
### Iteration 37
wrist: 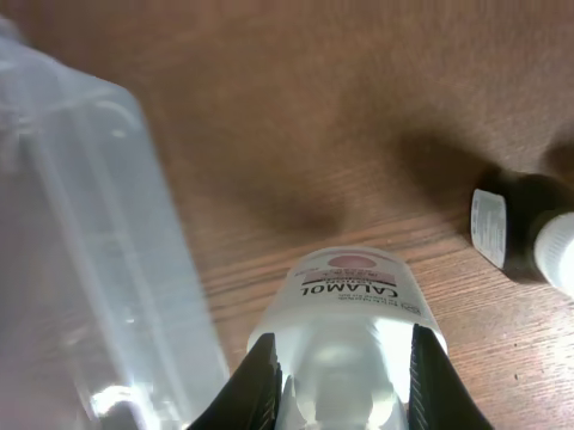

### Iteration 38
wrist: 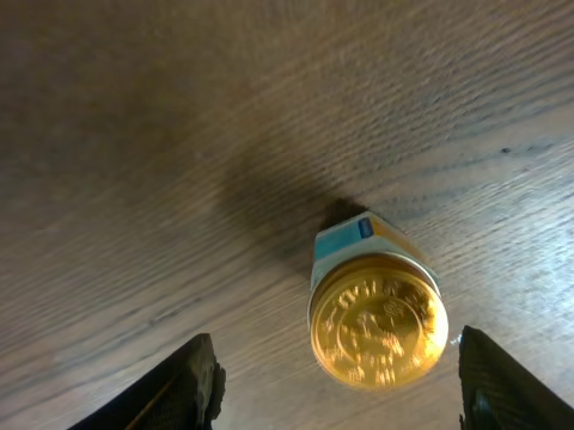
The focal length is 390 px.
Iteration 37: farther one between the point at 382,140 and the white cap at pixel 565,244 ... point at 382,140
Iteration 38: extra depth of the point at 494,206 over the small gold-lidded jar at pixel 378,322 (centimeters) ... 4

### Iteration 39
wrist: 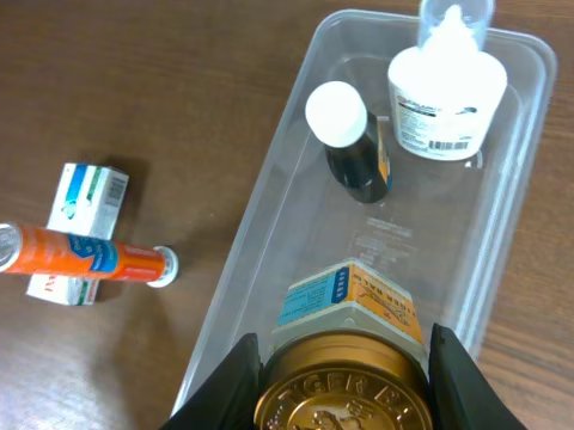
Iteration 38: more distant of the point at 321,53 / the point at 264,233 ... point at 264,233
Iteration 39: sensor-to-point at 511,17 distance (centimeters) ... 29
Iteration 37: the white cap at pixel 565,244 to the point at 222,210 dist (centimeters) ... 19
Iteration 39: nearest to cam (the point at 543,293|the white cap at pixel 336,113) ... white cap at pixel 336,113
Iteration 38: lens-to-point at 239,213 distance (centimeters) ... 15
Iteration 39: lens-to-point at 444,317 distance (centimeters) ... 27
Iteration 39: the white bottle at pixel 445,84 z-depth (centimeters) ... 20
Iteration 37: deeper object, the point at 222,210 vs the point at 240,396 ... point at 222,210
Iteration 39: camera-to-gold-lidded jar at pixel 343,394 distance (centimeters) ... 7
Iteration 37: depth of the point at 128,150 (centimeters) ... 27
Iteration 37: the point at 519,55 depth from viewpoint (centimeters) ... 21
